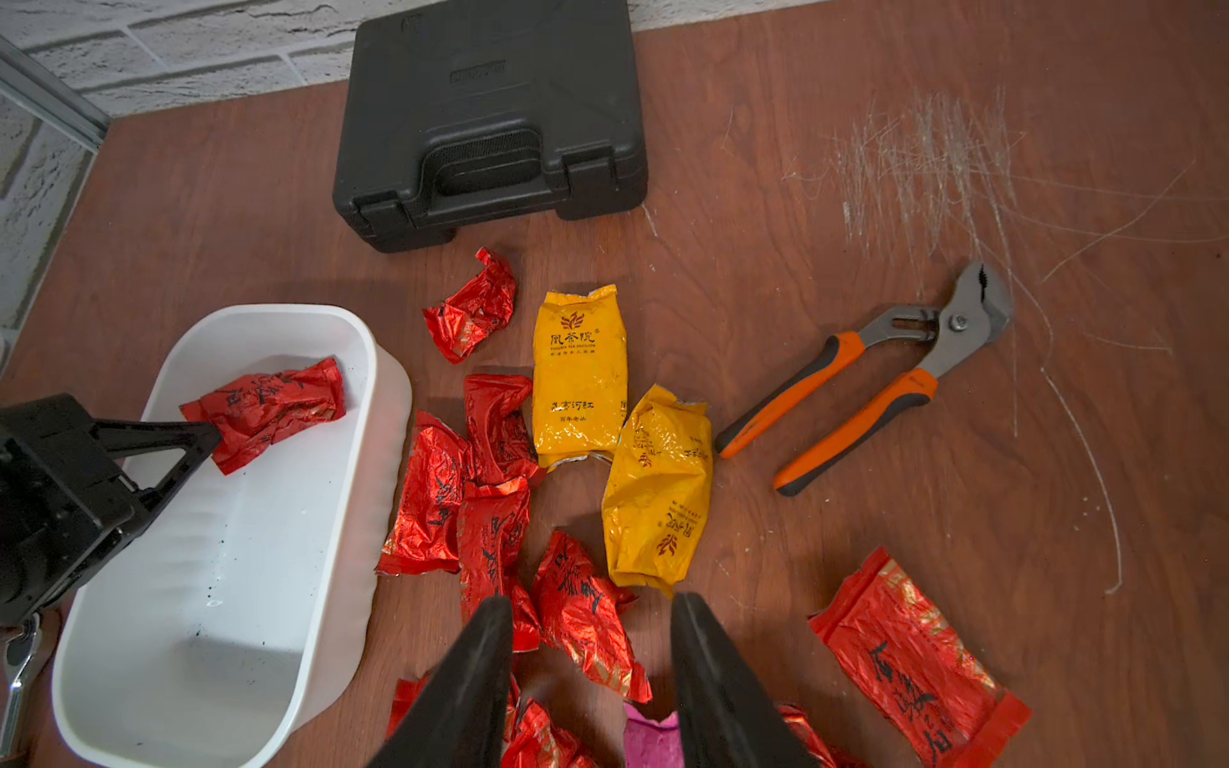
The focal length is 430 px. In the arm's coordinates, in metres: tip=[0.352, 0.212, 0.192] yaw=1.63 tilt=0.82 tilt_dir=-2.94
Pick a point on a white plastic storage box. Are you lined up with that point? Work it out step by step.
White plastic storage box: pixel (233, 564)
Where the gripper would land, going straight down: (638, 578)
Offset right in the picture ≈ -0.289 m
Offset up in the picture ≈ -0.001 m
Picture right, in the arm's axes = (cos(yaw), sin(yaw)) = (cos(1.63), sin(1.63)) = (-0.059, 0.998)
Picture up, in the arm's axes = (-sin(yaw), cos(yaw)) = (-0.998, -0.059)
Move = offset right · picture right + offset up · picture up = -0.289 · (-0.059, 0.998) + (-0.001) · (-0.998, -0.059) = (0.018, -0.288) m
Goal = tip + move = (0.352, 0.212) + (0.018, -0.288) = (0.370, -0.076) m
Length of the move = √(0.018² + (-0.288)²) = 0.289 m
Lined up (within 0.02 m)? 0.289 ≥ 0.02, so no
